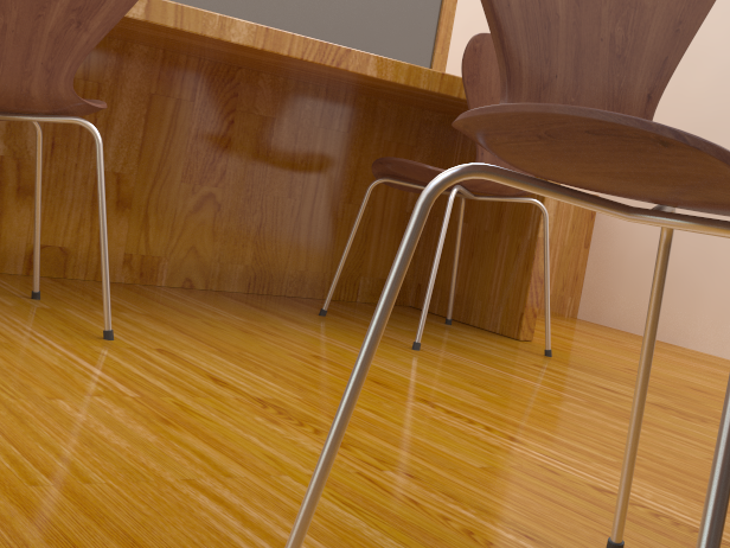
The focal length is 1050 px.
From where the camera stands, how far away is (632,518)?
1.23 m

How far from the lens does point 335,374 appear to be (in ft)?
5.93

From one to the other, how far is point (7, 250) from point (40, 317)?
20.0 inches

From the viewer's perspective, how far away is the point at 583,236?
3473 millimetres

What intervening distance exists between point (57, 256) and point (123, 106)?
1.24 ft

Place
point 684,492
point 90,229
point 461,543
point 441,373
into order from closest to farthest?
1. point 461,543
2. point 684,492
3. point 441,373
4. point 90,229

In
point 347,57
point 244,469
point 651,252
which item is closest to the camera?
point 244,469

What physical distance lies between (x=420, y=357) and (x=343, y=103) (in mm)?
901

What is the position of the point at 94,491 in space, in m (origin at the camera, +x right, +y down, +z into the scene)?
(-0.26, 0.21, 1.01)

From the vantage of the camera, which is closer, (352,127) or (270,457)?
(270,457)

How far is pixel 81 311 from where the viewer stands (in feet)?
6.57

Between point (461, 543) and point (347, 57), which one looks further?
point (347, 57)

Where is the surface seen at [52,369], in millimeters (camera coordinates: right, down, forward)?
(-440, 134, 1484)

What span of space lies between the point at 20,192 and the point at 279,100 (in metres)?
0.69

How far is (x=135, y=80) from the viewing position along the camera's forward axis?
2.42 metres

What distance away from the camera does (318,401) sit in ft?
5.15

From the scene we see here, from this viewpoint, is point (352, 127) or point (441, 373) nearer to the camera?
point (441, 373)

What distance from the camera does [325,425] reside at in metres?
1.43

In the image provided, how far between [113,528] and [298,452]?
0.37m

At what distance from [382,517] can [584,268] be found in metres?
2.54

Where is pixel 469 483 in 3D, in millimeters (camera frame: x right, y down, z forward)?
(125, 250, 1264)

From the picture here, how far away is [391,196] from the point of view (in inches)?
115

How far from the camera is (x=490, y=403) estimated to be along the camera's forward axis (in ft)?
5.83
